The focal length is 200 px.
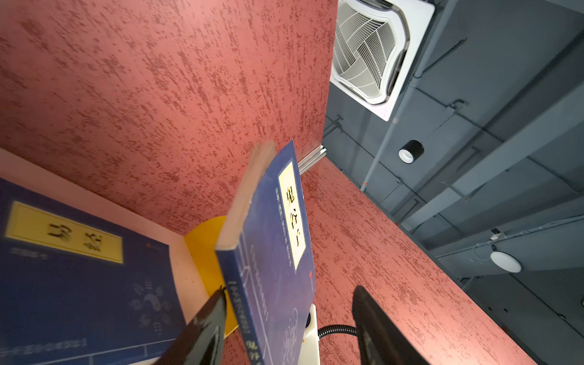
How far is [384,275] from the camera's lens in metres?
0.671

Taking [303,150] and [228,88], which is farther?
[303,150]

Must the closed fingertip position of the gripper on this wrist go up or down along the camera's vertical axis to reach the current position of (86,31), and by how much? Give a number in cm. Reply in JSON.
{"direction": "up", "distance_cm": 21.0}

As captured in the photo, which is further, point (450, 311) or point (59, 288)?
point (450, 311)

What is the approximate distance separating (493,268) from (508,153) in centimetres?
155.5

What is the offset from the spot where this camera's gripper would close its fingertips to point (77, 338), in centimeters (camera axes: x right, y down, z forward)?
(-14.7, 5.1, 4.6)

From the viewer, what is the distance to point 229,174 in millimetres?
586

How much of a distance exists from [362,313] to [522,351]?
874mm

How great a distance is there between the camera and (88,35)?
23.6 centimetres

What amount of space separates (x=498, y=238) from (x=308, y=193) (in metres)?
2.601

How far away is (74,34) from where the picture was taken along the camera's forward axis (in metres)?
0.229

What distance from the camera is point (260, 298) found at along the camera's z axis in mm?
98

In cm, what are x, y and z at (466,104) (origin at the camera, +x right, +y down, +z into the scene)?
(185.9, -76.0, 215.6)

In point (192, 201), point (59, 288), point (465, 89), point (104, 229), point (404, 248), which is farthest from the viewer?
point (465, 89)

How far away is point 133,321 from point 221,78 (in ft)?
1.140

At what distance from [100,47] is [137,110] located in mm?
88

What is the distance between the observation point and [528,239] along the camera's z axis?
6.202ft

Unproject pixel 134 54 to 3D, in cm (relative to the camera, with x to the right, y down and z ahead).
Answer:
(-20.6, -15.8, 27.3)

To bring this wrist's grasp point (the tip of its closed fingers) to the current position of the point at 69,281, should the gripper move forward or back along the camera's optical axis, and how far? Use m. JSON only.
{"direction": "forward", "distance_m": 0.062}

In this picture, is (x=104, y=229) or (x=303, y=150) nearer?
(x=104, y=229)

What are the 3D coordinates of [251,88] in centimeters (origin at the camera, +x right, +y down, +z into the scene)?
(-8.0, -18.1, 43.0)

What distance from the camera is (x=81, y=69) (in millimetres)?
251

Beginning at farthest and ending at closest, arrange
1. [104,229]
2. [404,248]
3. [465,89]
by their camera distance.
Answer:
[465,89] > [404,248] > [104,229]

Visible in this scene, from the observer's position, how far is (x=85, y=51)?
24.3 centimetres

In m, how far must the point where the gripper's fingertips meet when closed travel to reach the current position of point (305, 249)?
0.100

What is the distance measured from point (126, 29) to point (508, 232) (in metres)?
3.187

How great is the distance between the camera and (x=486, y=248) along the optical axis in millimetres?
2305
